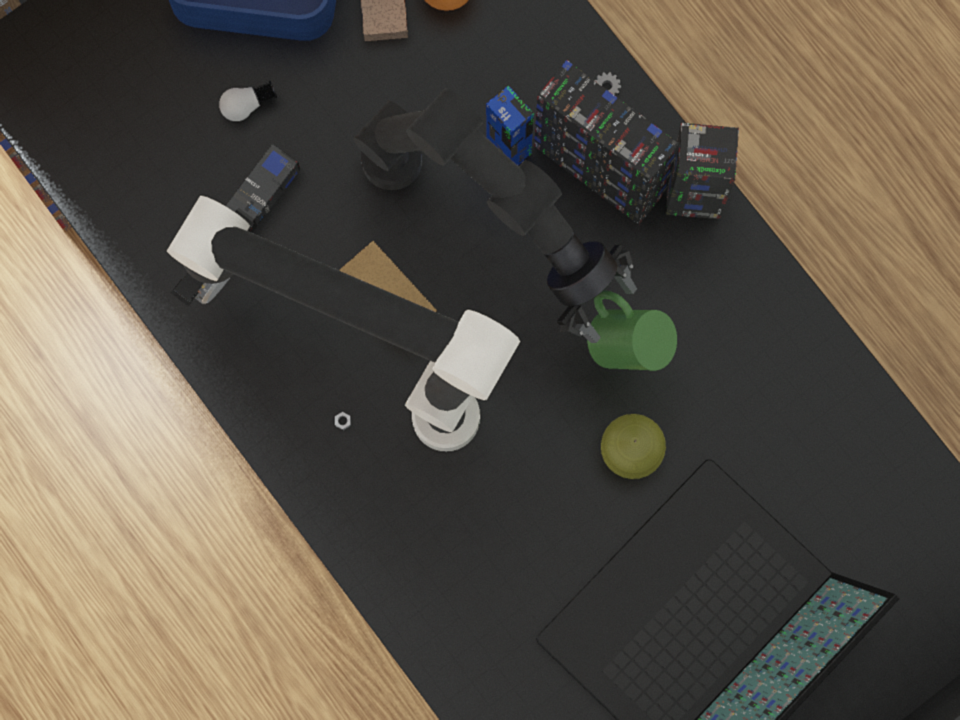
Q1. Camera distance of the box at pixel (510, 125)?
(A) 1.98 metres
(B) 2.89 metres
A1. (B) 2.89 metres

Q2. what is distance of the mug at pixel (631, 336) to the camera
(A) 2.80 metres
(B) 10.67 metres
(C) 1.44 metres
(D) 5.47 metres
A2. (A) 2.80 metres

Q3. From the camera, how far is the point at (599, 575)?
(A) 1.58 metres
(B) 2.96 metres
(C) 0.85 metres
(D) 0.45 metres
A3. (B) 2.96 metres

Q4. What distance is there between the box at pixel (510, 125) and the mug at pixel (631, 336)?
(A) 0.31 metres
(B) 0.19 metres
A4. (A) 0.31 metres

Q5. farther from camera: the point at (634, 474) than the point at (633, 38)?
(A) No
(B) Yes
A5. (A) No

